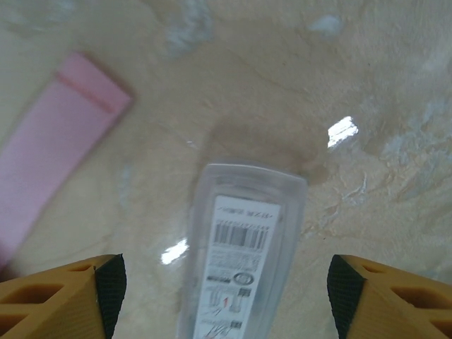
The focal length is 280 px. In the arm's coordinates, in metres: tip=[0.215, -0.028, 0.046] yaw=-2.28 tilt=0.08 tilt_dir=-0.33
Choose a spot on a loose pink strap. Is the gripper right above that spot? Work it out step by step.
Loose pink strap: at (56, 145)
Going straight down, the gripper lands at: (232, 216)
Gap right in the image ≈ -0.072 m
Gap up in the image ≈ 0.035 m
Image right, in the arm's axes = (cos(yaw), sin(yaw)) = (cos(-2.28), sin(-2.28)) = (-0.651, -0.759)
Image up, in the arm's axes = (-sin(yaw), cos(yaw)) = (0.759, -0.651)
Move = gap right × image right + gap up × image up = -0.072 × (-0.651, -0.759) + 0.035 × (0.759, -0.651) = (0.073, 0.032) m
New position = tip + move = (0.215, -0.028) + (0.073, 0.032) = (0.288, 0.004) m
Distance to move = √(0.073² + 0.032²) = 0.080 m
Lined up (within 0.02 m)? 0.080 ≥ 0.02, so no
